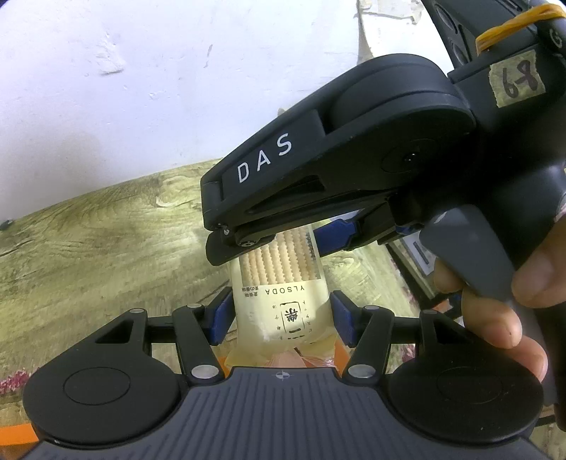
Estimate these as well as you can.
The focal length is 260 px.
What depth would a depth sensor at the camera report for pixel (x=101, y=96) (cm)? 16.4cm.
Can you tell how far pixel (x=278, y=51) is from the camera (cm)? 22.9cm from the camera.
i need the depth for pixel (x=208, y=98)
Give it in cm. Somewhere near 23.5cm.
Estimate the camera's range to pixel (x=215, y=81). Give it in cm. Roughly 22.4cm.
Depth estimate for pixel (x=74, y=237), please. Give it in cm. The camera is 21.8cm from pixel (x=74, y=237).
